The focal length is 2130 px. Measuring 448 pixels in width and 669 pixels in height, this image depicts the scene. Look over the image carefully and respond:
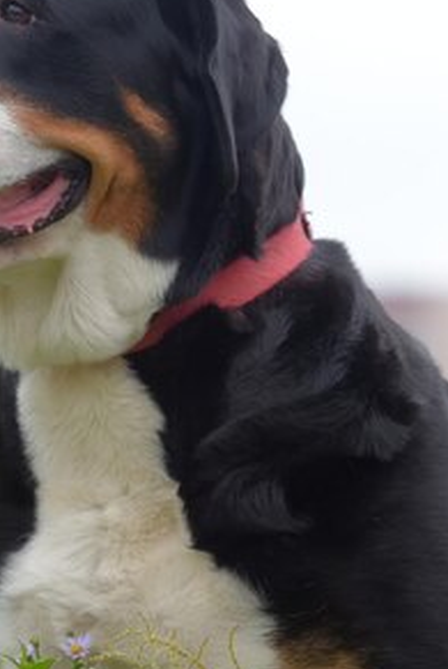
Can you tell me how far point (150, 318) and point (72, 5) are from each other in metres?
0.51

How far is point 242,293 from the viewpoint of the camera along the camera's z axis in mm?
3349

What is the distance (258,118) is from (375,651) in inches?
33.6

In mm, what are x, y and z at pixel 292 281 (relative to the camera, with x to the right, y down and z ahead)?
(109, -83, 3391)

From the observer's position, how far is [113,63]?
11.1 ft

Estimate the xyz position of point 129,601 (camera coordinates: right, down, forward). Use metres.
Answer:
(-0.15, 0.41, 3.30)

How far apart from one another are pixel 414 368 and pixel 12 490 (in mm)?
694

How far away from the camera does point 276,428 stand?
326 cm

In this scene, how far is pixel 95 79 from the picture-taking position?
3371 millimetres

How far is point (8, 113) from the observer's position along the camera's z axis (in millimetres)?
3314

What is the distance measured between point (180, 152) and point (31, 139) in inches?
9.4

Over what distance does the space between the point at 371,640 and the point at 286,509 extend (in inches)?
9.3

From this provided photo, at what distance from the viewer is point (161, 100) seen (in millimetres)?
3383

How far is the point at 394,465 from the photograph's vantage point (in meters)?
3.25

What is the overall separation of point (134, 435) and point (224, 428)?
6.8 inches

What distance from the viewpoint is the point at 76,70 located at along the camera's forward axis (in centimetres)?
338

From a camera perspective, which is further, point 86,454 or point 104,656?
point 86,454

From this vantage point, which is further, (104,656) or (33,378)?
(33,378)

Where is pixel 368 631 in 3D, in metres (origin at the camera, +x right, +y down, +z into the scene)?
(0.22, 0.44, 3.15)

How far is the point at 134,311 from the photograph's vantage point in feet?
11.1
